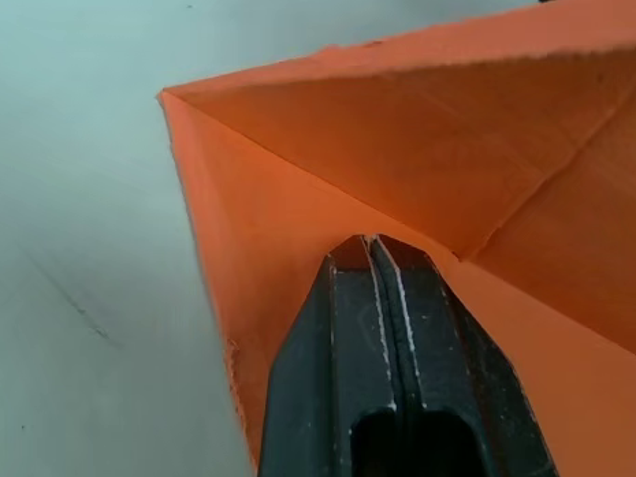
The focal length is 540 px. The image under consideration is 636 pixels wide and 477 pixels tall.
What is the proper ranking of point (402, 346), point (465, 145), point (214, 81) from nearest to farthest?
point (402, 346), point (465, 145), point (214, 81)

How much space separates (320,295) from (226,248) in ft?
0.102

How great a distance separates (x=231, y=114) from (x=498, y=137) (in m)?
0.055

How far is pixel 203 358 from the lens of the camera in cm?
9.1

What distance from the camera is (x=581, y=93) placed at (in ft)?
0.220

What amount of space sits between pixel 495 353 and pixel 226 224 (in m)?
0.055

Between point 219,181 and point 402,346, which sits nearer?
point 402,346

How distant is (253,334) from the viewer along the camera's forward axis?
9.2 cm

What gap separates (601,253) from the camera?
0.087 metres

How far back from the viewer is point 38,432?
3.38 inches

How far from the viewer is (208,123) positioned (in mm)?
111

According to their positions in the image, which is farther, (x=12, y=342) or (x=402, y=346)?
(x=12, y=342)

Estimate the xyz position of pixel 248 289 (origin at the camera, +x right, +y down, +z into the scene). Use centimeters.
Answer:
(-1.2, 0.9, 9.5)

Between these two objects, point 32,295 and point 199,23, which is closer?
point 32,295

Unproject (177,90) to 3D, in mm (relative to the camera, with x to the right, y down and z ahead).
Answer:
(-32, -33, 121)

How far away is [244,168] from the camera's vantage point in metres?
0.108

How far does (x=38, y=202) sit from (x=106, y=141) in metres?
0.019

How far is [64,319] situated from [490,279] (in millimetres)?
81

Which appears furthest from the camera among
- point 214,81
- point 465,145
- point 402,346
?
point 214,81

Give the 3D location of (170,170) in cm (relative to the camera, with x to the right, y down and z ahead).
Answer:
(-3.0, -1.4, 10.9)

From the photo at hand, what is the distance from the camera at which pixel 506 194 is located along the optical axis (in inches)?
3.59

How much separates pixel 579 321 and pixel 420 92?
6.1cm

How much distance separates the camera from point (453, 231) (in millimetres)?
105
